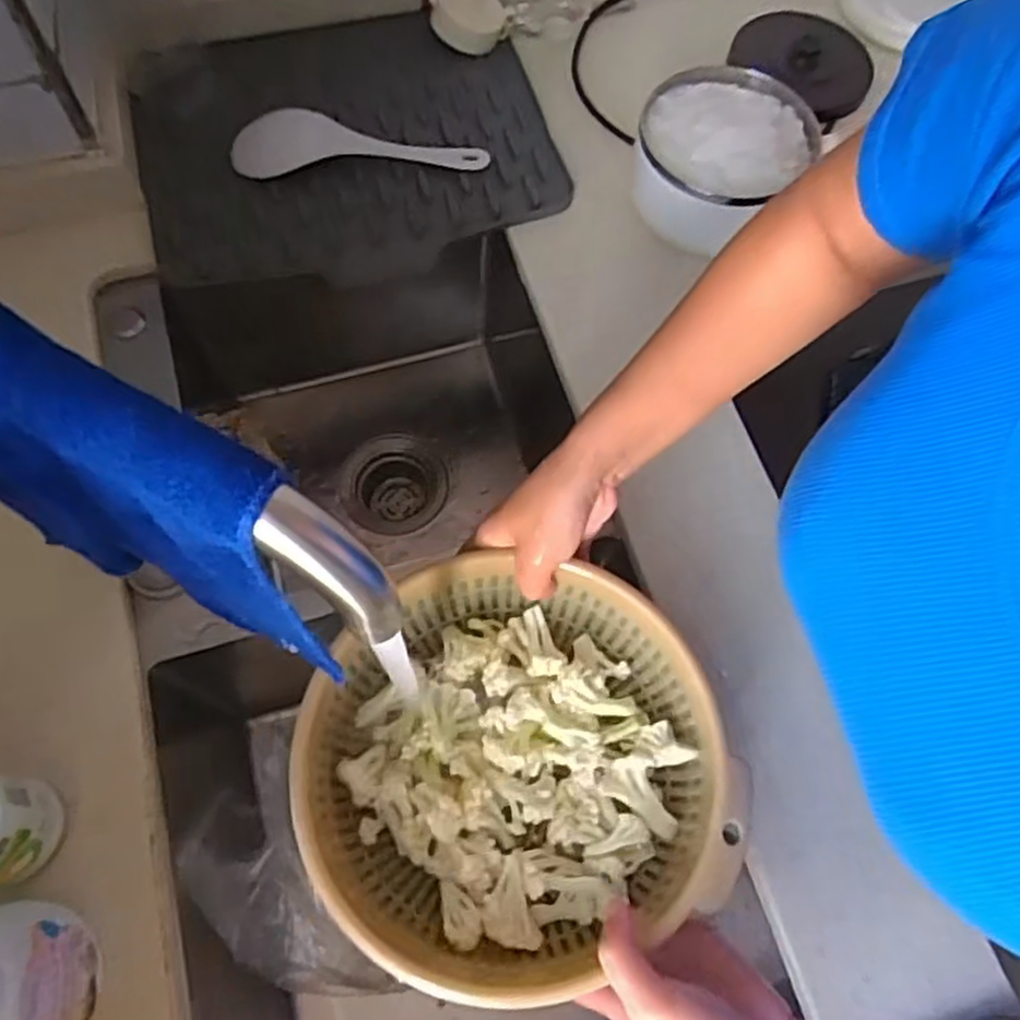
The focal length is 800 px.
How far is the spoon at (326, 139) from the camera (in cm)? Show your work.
Edges: (230, 161), (485, 150)
Real size across the view ≈ 22.5 cm
Apparent size = sqrt((485 - 230)^2 + (161 - 150)^2) = 255 px
Depth = focal length * real size / apparent size = 800 * 22.5 / 255 = 70.6 cm
